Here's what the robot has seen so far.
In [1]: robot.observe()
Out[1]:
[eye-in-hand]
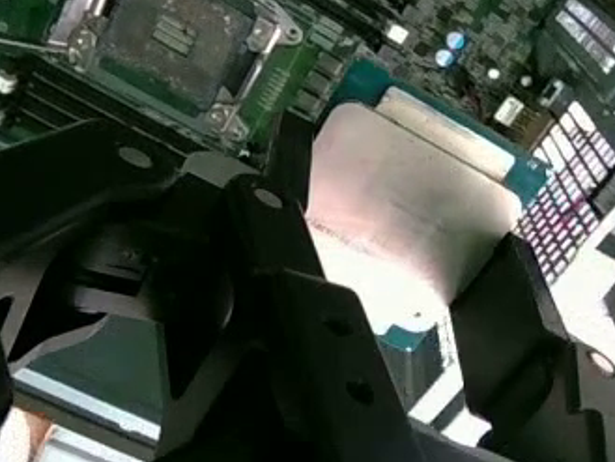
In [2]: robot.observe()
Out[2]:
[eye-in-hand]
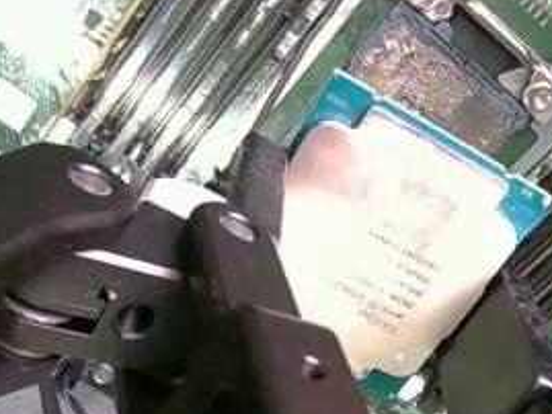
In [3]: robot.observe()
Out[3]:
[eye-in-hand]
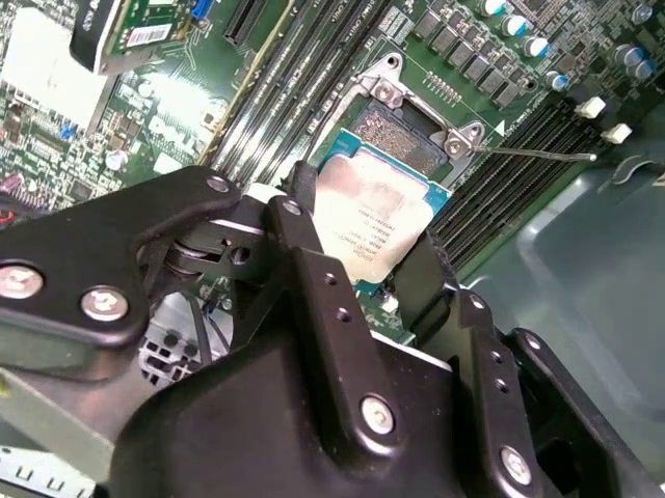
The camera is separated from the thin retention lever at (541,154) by 21.5cm.
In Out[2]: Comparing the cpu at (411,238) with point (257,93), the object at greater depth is point (257,93).
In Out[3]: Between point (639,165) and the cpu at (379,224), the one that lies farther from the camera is point (639,165).
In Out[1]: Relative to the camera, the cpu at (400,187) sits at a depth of 14.7cm.
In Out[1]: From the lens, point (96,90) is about 36.7cm away.
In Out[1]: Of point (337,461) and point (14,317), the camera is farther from point (14,317).
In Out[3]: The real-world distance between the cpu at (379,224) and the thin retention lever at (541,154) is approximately 12.1cm.
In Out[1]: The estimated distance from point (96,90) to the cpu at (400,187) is 25.9cm.
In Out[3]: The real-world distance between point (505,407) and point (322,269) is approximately 4.6cm.
